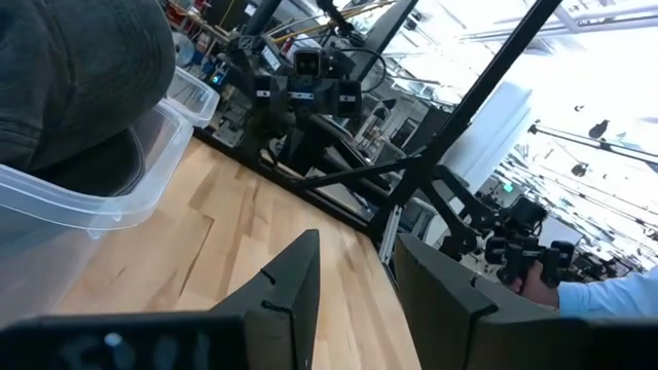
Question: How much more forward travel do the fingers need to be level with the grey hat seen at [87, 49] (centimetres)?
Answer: It's 12.3 cm.

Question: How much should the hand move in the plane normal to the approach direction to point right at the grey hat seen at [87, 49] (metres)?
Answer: You'd move 0.161 m to the left and 0.066 m up.

